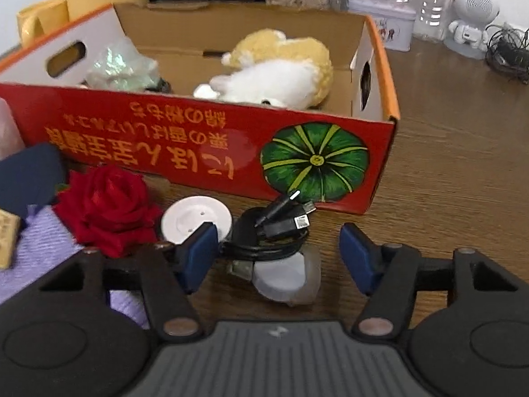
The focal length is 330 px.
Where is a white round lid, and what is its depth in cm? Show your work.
Position in the image: (190, 212)
Opposite edges: (160, 221), (231, 216)
Size in pixels = sqrt((231 - 160)^2 + (221 - 216)^2) = 71 px
Actual size ≈ 4.1 cm
Distance from the camera = focal length * actual size / size in pixels = 330 * 4.1 / 71 = 19.1 cm
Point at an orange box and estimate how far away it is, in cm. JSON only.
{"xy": [329, 152], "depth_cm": 17.5}
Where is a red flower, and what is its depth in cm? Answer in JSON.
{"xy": [106, 208], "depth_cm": 15.3}
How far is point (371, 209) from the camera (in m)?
0.210
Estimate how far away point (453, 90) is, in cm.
37.0
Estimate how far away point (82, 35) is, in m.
0.321
